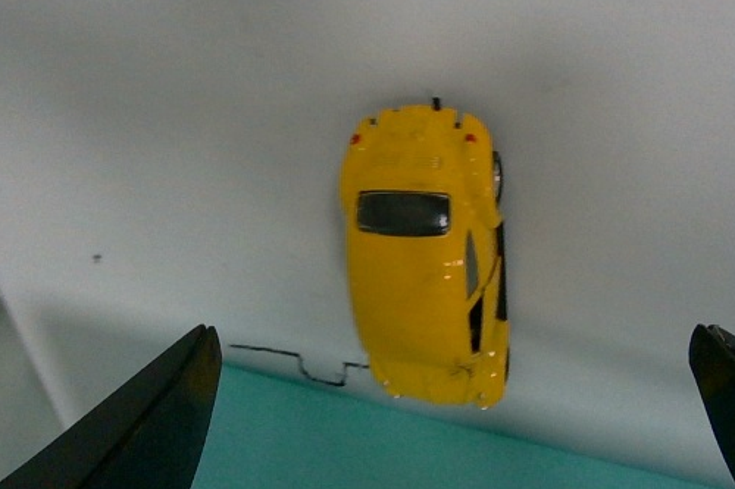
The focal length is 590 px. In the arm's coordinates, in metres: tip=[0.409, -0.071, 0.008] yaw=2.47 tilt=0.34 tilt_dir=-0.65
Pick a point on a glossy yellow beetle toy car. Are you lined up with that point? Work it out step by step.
Glossy yellow beetle toy car: at (421, 169)
Where the gripper would land: (519, 144)
Offset right in the image ≈ -0.021 m
Offset up in the image ≈ 0.000 m
Image right, in the arm's axes = (cos(yaw), sin(yaw)) = (cos(2.47), sin(2.47)) = (-0.783, 0.622)
Image up, in the arm's axes = (-sin(yaw), cos(yaw)) = (-0.622, -0.783)
Move = offset right · image right + offset up · image up = -0.021 · (-0.783, 0.622) + 0.000 · (-0.622, -0.783) = (0.016, -0.013) m
New position = tip + move = (0.409, -0.071) + (0.016, -0.013) = (0.425, -0.084) m
Length of the move = √(0.016² + (-0.013)²) = 0.021 m
Lined up (within 0.02 m)? 0.021 ≥ 0.02, so no
